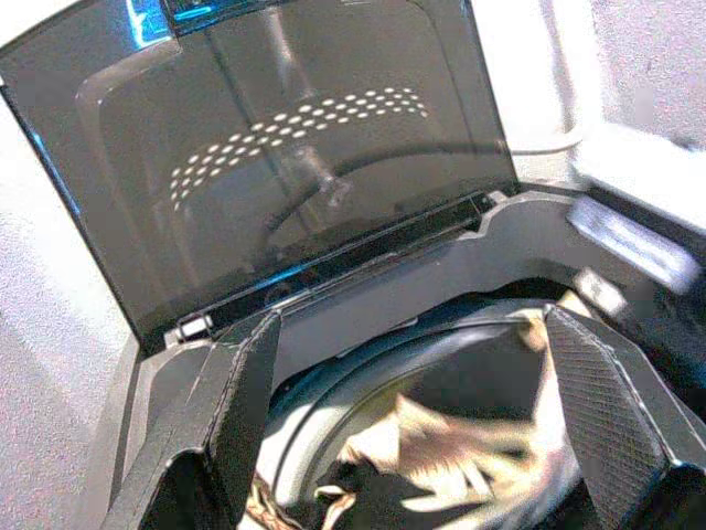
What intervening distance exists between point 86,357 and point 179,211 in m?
0.319

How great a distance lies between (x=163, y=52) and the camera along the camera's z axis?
0.379 metres

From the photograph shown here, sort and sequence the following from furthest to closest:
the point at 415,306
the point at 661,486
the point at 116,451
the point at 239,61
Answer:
the point at 415,306 → the point at 239,61 → the point at 116,451 → the point at 661,486

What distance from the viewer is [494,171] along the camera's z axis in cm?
51.8

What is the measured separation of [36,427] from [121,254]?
0.274 m

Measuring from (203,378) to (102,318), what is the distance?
1.991ft

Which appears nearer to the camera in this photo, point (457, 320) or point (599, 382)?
point (599, 382)

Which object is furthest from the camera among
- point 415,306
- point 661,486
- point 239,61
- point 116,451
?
point 415,306

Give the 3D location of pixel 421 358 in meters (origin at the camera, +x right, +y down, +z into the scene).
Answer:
(0.080, 0.113, 0.536)

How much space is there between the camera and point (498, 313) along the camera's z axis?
0.527 metres

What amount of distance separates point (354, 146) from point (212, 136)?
139mm

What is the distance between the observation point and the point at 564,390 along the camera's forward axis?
0.326 ft

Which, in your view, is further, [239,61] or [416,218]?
[416,218]

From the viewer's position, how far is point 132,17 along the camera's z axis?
36.7 cm

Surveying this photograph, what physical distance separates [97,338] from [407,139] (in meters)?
0.481

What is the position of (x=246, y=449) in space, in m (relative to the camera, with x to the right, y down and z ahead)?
(-0.020, 0.034, 0.082)

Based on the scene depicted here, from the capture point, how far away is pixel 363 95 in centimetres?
44.2

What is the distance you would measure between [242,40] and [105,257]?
9.17 inches

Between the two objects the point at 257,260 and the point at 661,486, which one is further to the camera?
the point at 257,260

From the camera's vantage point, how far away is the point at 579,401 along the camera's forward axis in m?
0.092

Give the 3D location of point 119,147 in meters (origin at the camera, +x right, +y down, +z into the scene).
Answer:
(-0.205, -0.102, 0.391)

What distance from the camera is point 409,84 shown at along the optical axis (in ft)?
1.489

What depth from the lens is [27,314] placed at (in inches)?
21.94
